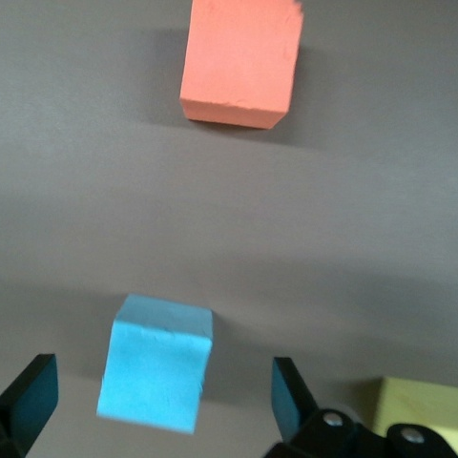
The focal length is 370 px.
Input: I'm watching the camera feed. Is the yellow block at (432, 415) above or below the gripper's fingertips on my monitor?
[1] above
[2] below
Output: 2
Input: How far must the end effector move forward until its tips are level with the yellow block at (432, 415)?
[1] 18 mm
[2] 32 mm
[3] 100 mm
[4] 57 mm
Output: 4
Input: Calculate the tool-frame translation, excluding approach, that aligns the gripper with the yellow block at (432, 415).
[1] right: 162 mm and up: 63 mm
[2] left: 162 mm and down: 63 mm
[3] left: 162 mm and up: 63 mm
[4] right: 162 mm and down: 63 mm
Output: 4
